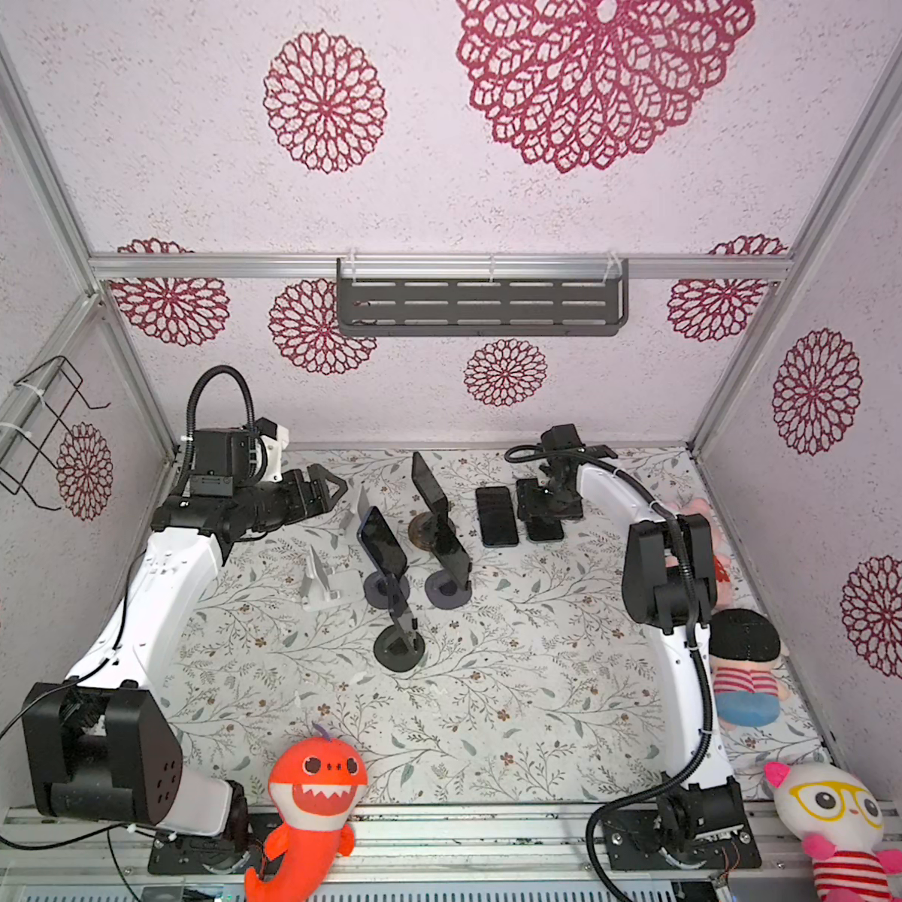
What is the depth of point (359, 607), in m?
0.987
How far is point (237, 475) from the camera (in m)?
0.656
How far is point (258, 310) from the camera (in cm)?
102.6
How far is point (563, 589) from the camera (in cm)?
101.1
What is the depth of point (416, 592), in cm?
101.0
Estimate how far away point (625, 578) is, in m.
0.708
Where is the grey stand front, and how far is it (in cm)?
(397, 649), 91.4 cm
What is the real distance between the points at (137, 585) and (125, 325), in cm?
72.3
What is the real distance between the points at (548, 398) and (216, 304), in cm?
69.0
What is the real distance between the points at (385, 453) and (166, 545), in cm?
72.3
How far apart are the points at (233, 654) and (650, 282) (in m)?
0.972
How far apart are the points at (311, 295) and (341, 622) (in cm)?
58.7
